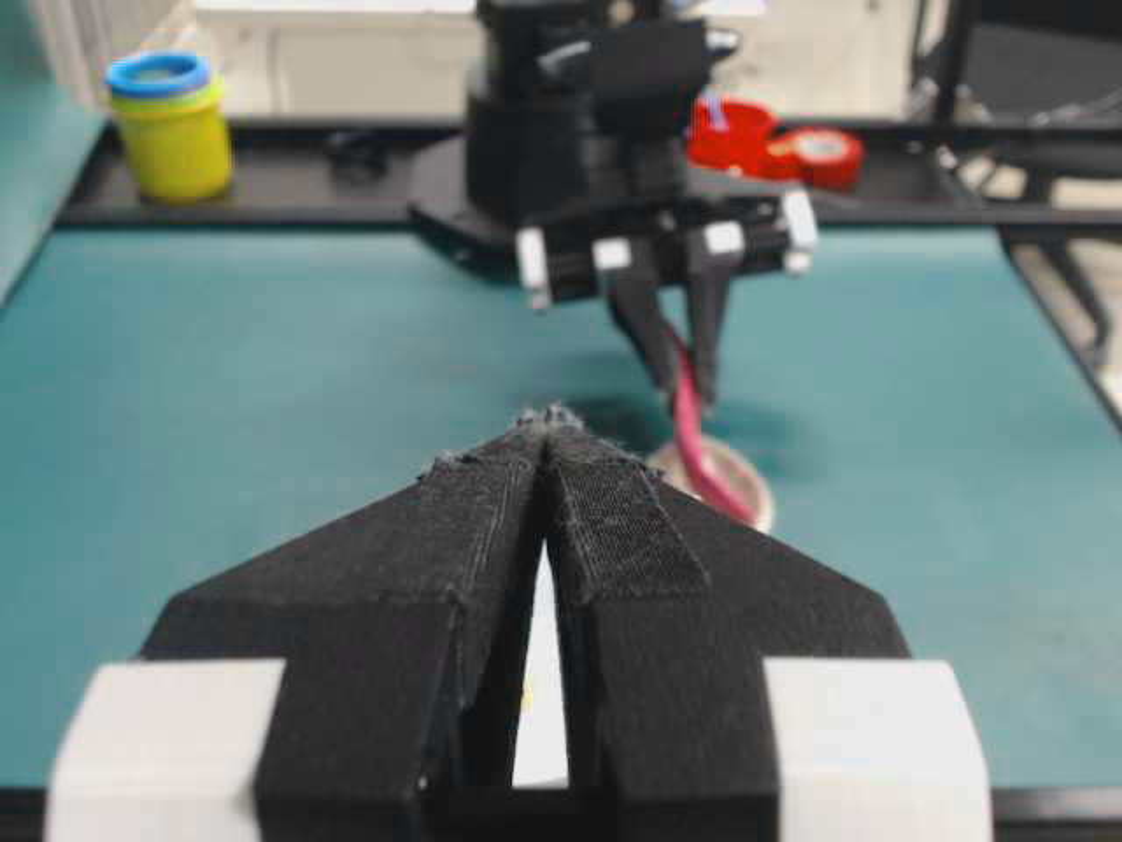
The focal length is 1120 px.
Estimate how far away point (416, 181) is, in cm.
76.4
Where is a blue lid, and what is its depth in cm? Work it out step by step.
Location: (128, 85)
Endpoints: (107, 74), (209, 74)
Size in pixels = 209 - 107 = 102 px
Real size ≈ 6.5 cm
Depth = focal length * real size / size in pixels = 1120 * 6.5 / 102 = 71.4 cm
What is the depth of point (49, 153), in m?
0.745
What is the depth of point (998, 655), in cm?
45.8
